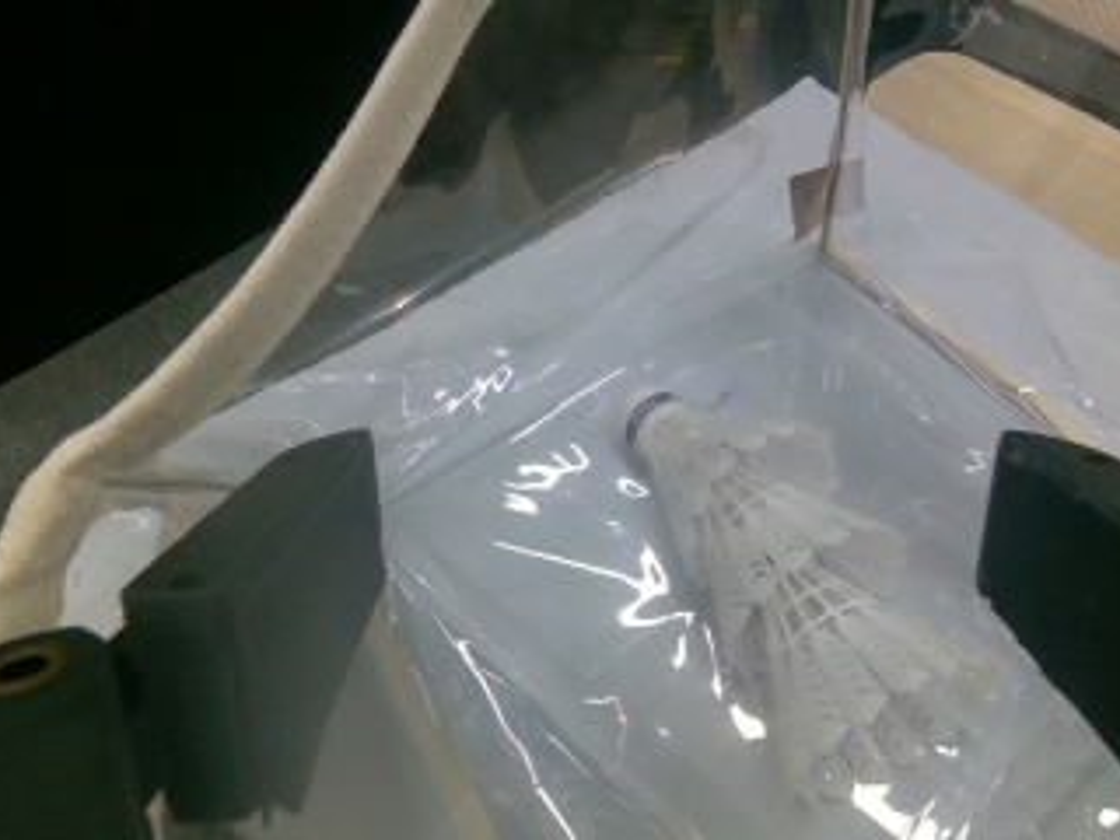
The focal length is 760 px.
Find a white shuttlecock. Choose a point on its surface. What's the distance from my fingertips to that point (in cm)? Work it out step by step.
Where the fingertips would meet: pixel (671, 477), depth ≈ 11.2 cm
White shuttlecock: pixel (876, 684), depth ≈ 23.4 cm
Ahead = object depth − fingertip depth = 23.4 − 11.2 = 12.2 cm
Right of the fingertips ≈ 7.4 cm
Down from the fingertips ≈ 7.3 cm
Distance = √(ahead² + right² + down²) = √(12.2² + 7.4² + 7.3²) = 16.0 cm
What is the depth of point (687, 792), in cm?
22.2
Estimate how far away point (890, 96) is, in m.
0.42
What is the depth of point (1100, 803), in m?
0.21
